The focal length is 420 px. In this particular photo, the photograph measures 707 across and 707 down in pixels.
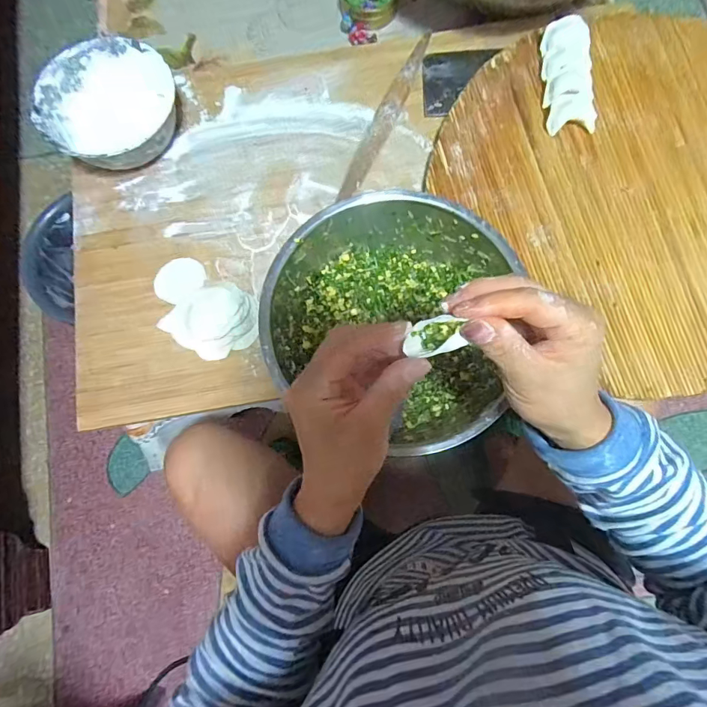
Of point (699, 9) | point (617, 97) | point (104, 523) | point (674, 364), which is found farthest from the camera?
point (699, 9)

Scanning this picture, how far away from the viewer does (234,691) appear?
28.0 centimetres

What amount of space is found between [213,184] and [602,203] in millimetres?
465

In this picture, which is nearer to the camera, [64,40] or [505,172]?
[505,172]

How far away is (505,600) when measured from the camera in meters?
0.25

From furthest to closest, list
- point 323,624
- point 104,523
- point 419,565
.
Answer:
point 104,523, point 419,565, point 323,624

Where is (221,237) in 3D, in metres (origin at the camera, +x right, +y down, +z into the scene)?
(-0.160, -0.141, 0.510)

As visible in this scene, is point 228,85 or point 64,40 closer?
point 228,85

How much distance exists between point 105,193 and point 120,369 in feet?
0.77

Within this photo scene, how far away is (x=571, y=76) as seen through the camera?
49.1 cm

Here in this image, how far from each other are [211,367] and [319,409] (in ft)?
0.86

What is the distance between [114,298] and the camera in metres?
0.48

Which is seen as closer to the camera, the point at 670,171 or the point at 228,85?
the point at 670,171

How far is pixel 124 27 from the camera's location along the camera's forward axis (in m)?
0.61

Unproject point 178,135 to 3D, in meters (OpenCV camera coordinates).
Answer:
(-0.224, -0.280, 0.541)

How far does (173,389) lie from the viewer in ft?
1.55

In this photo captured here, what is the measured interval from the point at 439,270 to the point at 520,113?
22.7cm

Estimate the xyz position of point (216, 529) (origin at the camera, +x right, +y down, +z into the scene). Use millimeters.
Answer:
(-160, 205, 493)

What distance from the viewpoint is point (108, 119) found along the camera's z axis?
0.53m

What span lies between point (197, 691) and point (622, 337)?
0.50 m

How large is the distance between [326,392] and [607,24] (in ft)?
1.94

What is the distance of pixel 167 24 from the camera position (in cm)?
61.1

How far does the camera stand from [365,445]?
0.866 ft
